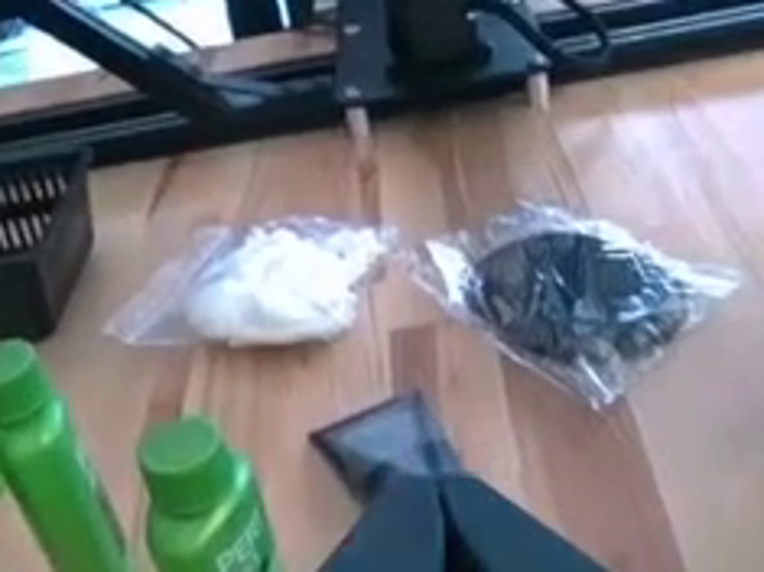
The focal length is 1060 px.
the green bottle at (37, 443) observed depth ... 31.2 centimeters.
the cap at (186, 459) - width ... 2.2 centimeters.
the cap at (186, 459) distance from lens ... 26.0 centimeters.
